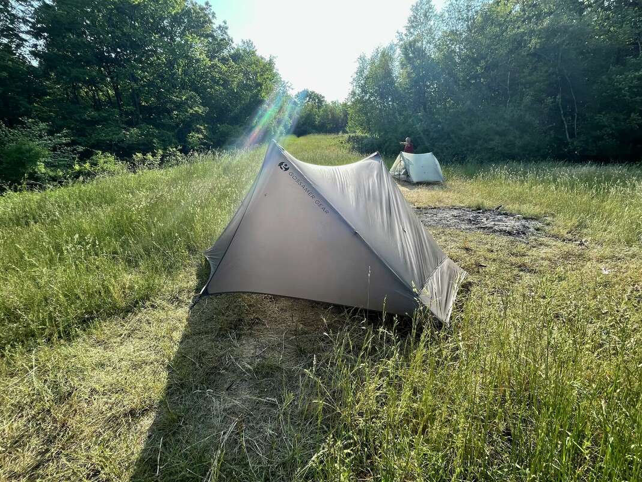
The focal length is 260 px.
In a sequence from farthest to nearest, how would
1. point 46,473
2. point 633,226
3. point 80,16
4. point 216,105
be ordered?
point 216,105, point 80,16, point 633,226, point 46,473

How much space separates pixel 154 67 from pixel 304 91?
28086 millimetres

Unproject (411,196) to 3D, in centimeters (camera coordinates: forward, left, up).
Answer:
(695, -244, 119)

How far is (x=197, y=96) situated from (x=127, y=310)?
18871 millimetres

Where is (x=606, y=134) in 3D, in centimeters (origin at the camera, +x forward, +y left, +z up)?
(1011, -1155, 429)

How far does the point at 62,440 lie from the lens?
1503mm

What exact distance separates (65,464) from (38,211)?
428 centimetres

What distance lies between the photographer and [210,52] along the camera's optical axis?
68.7 feet

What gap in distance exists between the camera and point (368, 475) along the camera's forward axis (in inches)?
51.6

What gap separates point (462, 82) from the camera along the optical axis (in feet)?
45.9

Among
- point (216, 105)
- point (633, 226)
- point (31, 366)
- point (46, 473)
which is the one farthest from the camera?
point (216, 105)

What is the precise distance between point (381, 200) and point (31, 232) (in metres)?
4.27

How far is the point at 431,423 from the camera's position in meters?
1.40

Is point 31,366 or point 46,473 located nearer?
point 46,473

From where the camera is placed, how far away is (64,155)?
10.1m

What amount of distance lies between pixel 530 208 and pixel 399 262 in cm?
501

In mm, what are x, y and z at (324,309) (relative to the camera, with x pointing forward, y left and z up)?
(2556, -46, -667)

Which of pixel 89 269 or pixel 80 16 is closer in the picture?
pixel 89 269

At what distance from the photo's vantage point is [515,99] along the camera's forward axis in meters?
12.3

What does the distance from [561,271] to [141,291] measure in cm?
444

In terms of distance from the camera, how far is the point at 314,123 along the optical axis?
37.8 m

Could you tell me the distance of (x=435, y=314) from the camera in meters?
1.95

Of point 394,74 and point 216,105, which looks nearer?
point 394,74
